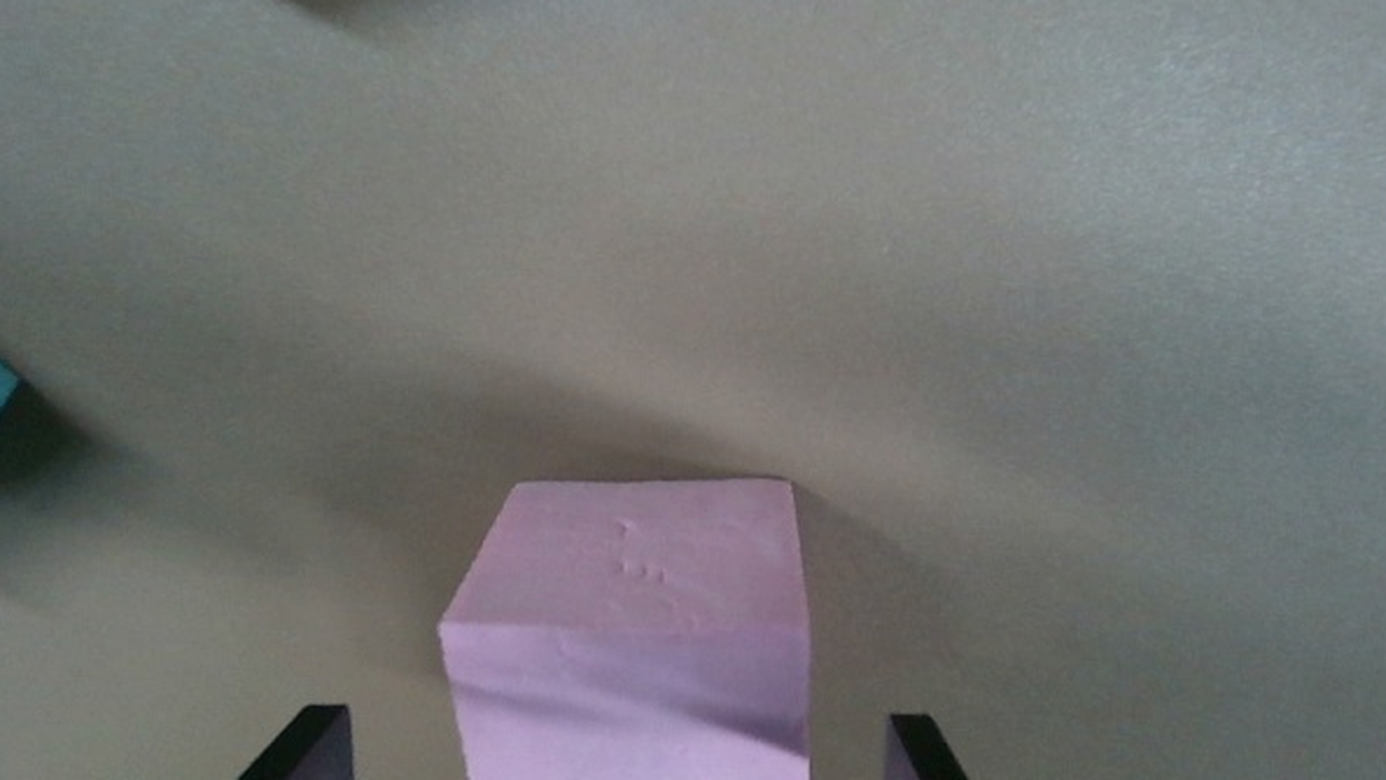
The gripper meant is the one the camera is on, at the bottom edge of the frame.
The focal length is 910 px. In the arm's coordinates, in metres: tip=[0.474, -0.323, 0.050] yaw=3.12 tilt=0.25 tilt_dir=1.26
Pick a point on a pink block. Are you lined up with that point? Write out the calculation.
Pink block: pixel (626, 627)
Where the gripper would land: (620, 758)
Offset right in the image ≈ 0.002 m
Offset up in the image ≈ 0.028 m
Image right, in the arm's axes = (cos(yaw), sin(yaw)) = (cos(3.12), sin(3.12)) = (-1.000, 0.022)
Image up, in the arm's axes = (-sin(yaw), cos(yaw)) = (-0.022, -1.000)
Move = offset right * image right + offset up * image up = 0.002 * (-1.000, 0.022) + 0.028 * (-0.022, -1.000) = (-0.003, -0.028) m
Goal = tip + move = (0.474, -0.323) + (-0.003, -0.028) = (0.471, -0.351) m
Distance to move = sqrt((-0.003)^2 + (-0.028)^2) = 0.028 m
Lined up (within 0.02 m)? 0.028 >= 0.02, so no
